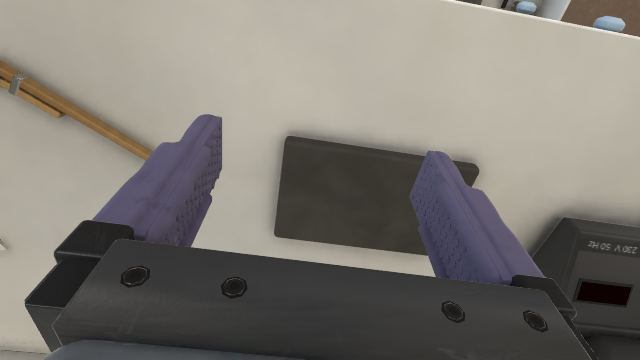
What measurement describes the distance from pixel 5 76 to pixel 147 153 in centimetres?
12.4

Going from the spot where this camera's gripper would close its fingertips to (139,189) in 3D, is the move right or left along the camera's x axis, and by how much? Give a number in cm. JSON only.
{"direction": "left", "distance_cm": 5.3}

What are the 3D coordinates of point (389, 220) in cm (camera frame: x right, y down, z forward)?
(7.8, 4.5, 35.6)

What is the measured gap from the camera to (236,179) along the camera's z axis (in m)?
0.35

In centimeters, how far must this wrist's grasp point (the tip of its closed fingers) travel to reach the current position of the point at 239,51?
17.0

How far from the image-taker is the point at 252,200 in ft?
1.19

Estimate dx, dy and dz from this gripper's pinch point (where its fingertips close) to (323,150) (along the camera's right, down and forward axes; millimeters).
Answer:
(2, -19, 154)

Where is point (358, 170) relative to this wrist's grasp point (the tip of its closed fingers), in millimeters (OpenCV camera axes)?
(37, 0, 166)

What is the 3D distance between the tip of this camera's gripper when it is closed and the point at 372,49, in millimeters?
161

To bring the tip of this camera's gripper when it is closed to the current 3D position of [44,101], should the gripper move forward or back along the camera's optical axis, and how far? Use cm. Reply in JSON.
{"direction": "forward", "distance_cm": 13.6}

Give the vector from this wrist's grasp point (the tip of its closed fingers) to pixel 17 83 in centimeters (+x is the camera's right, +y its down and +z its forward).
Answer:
(-26.4, -7.4, 12.3)

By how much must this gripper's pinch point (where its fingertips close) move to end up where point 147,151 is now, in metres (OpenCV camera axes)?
(-0.175, -0.019, 0.167)

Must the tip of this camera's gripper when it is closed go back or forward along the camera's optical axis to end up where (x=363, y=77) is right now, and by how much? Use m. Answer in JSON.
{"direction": "forward", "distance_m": 0.131}

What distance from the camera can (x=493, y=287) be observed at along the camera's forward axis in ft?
0.23

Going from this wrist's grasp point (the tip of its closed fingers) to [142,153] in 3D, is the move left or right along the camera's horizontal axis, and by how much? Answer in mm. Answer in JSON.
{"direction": "left", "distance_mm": 177}

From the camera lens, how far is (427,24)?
260mm

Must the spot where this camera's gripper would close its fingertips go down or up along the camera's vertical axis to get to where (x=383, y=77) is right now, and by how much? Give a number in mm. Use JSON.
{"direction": "up", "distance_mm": 81}

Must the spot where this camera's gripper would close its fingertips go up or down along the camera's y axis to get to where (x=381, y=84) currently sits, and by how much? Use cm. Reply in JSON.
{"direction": "up", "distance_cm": 7.6}

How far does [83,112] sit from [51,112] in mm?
25
